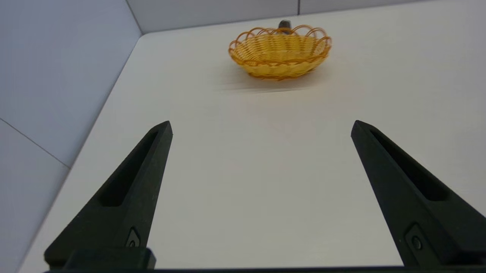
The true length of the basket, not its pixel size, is 17.1 cm.
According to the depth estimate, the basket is 48.0 cm from the camera.
